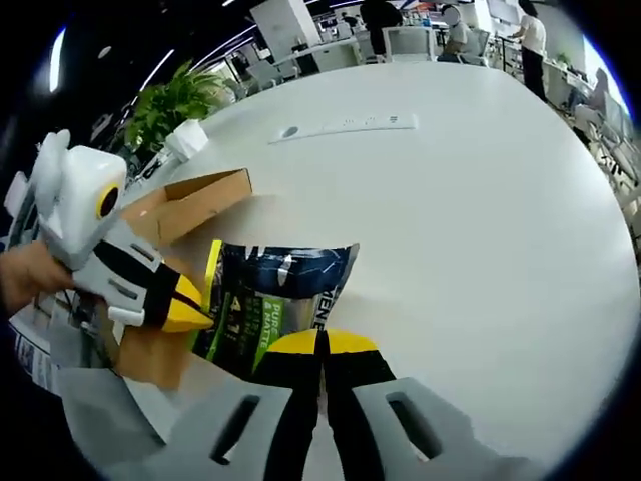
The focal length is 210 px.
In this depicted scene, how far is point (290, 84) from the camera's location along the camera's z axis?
0.733 meters

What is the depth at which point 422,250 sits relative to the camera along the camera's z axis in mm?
177

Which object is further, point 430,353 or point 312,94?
point 312,94

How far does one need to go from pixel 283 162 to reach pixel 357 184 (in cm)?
15.1

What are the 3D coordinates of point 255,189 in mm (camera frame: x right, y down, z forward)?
(-104, -75, 319)

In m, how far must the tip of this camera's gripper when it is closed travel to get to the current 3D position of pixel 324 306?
0.015

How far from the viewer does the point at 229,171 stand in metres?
0.283

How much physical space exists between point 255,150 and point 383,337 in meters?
0.418

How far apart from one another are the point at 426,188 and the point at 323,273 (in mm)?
156

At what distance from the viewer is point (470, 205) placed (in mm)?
180

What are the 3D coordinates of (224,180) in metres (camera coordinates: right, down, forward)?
(-0.118, -0.069, 0.232)

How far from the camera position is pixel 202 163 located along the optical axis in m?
0.509

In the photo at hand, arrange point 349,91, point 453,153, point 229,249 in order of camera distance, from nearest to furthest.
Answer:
point 229,249, point 453,153, point 349,91

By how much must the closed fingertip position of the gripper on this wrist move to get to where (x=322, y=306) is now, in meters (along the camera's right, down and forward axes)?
(-0.011, -0.010, 0.007)

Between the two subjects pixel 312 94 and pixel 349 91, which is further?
pixel 312 94

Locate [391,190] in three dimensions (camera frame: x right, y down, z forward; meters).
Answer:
(0.079, -0.053, 0.227)

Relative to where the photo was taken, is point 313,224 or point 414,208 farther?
point 313,224

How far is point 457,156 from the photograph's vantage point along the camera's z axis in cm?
22.1

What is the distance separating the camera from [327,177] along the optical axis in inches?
10.82

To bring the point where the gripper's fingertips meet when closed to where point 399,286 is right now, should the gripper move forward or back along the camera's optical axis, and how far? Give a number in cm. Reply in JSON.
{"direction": "forward", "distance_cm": 3.9}

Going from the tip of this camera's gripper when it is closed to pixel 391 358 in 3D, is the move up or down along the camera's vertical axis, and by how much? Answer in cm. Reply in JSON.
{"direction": "down", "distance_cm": 3.7}

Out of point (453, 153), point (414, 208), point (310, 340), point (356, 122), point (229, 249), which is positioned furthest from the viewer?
point (356, 122)

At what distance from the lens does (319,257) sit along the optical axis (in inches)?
5.83

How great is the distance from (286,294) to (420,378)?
4.77 inches

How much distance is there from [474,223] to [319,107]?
431 millimetres

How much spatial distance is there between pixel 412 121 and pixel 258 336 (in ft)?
1.208

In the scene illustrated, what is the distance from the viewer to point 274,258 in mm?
163
